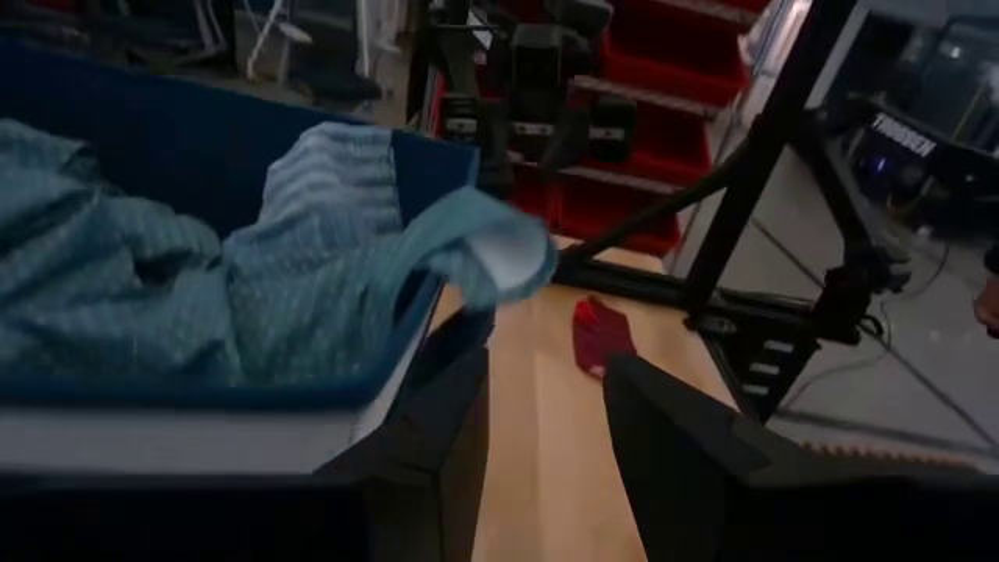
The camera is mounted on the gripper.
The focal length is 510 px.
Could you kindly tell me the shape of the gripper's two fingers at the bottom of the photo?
Tapered and wedge-like
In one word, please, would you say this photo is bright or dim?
Dim
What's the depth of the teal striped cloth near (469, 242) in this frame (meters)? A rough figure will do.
about 0.20 m
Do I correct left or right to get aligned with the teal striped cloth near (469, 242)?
left
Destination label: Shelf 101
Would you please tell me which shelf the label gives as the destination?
Shelf 101
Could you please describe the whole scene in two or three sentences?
A dark gripper reaches over a light wooden surface, with a blue bin holding teal patterned fabric on the left and a small dark red item on the wood ahead. Behind them are red bins on a rack, black metal framing and other equipment in a dim room.
